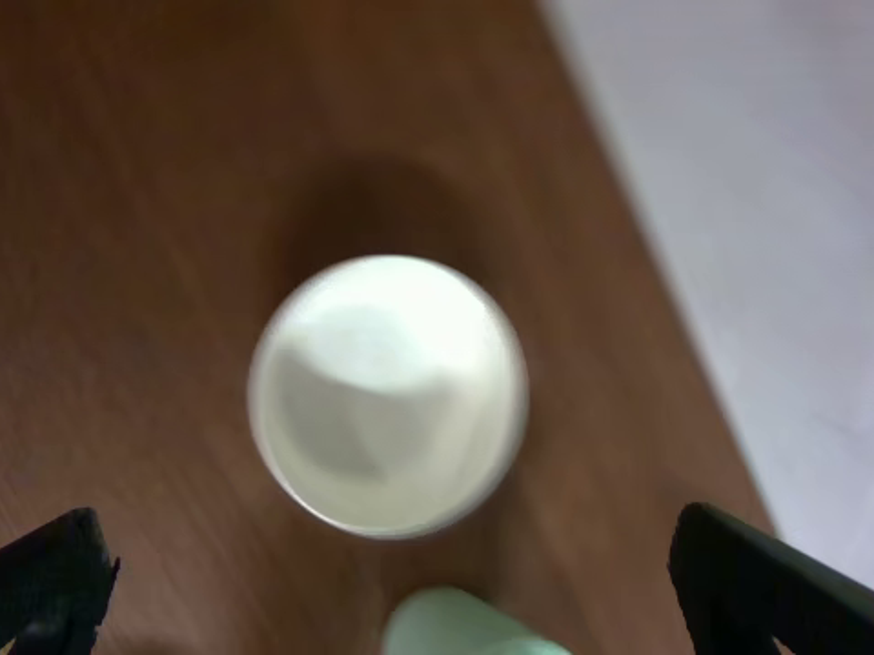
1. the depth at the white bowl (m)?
0.300 metres
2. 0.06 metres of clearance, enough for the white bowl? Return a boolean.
false
